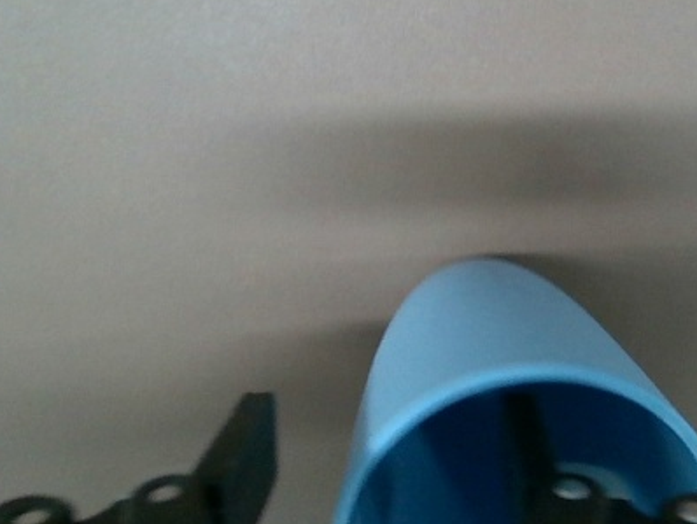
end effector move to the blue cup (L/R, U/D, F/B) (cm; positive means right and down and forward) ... +1.0, +3.3, +1.8
